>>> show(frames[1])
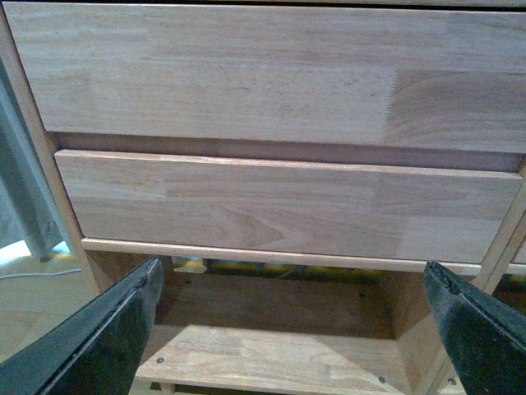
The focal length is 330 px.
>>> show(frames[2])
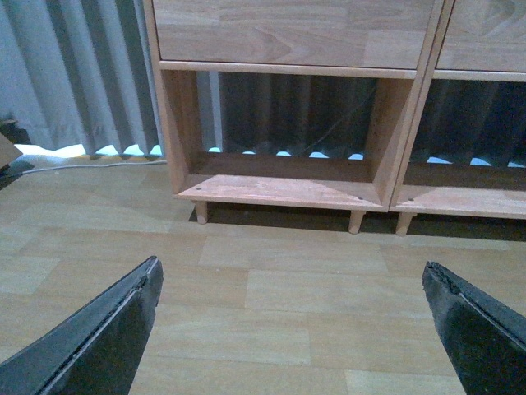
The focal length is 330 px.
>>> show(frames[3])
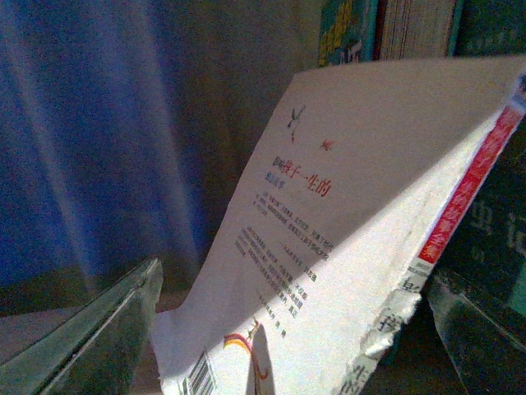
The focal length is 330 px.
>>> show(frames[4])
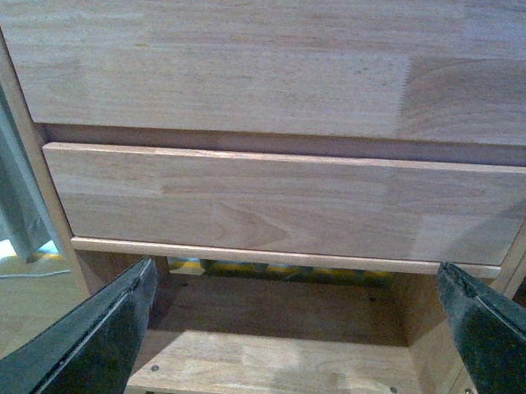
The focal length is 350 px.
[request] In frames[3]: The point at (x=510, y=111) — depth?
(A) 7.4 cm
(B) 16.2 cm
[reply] A
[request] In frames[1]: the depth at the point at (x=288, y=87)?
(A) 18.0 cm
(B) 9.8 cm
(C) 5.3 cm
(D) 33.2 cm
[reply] D
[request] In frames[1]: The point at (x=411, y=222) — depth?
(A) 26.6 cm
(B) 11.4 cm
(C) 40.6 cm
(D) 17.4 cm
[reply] C
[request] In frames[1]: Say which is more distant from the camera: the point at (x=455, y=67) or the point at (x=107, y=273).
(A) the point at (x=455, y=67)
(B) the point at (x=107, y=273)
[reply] B
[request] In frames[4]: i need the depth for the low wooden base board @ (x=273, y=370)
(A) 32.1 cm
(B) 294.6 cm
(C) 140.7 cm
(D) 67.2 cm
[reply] D
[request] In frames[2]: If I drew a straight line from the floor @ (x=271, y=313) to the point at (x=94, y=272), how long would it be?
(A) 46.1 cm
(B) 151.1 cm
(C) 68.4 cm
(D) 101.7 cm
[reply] A
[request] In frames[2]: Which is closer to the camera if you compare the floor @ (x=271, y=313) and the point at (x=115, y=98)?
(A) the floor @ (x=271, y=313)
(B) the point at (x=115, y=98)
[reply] A
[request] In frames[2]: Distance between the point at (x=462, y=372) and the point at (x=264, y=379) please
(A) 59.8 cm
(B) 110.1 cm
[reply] A
